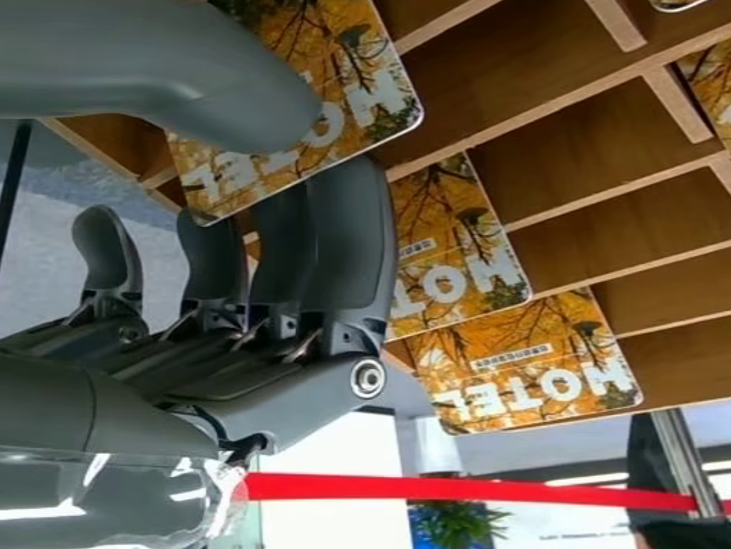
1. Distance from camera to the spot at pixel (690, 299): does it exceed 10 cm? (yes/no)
yes
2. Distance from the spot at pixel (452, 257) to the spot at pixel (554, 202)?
3 cm
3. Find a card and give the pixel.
(357, 68)
